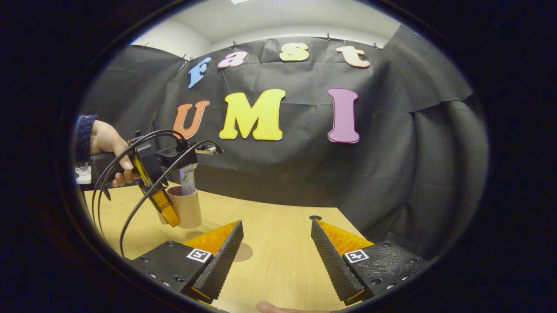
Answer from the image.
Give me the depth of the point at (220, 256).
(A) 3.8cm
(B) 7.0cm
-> (B)
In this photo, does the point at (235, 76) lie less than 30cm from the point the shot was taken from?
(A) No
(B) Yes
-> (A)
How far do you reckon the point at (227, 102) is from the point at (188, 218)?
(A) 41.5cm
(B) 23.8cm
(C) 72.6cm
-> (C)
